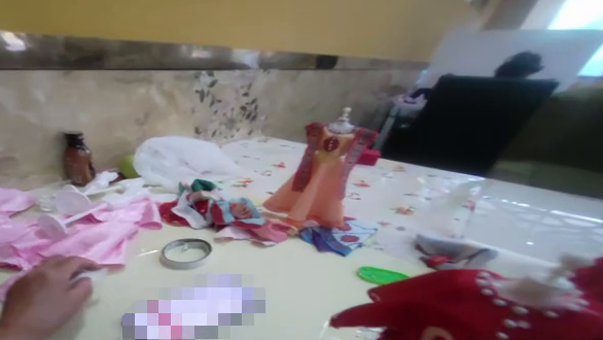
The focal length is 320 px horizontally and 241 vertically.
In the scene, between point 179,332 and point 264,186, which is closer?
point 179,332

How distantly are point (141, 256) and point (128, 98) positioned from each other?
22.19 inches

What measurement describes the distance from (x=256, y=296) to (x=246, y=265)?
0.367 ft

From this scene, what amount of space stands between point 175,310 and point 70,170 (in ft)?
1.83

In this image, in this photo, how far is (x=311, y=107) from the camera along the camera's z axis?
1721 millimetres

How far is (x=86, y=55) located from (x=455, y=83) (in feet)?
6.64

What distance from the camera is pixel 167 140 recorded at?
82.7 cm

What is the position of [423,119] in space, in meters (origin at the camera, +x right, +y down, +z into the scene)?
(0.648, -0.334, 2.353)

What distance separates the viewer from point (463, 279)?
0.18 m

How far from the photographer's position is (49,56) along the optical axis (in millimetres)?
592

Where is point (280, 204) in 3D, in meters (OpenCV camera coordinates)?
(-0.039, 0.086, 0.653)

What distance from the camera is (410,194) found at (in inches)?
37.91

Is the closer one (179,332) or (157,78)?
(179,332)

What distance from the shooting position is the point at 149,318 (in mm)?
302

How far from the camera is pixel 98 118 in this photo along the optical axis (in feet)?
2.38

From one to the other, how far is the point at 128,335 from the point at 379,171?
97.1 centimetres

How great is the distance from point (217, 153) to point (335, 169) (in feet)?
1.54

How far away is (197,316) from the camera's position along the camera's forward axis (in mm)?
324

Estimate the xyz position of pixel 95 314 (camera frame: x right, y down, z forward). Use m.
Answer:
(-0.237, 0.221, 0.294)

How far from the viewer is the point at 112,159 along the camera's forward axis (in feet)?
2.64
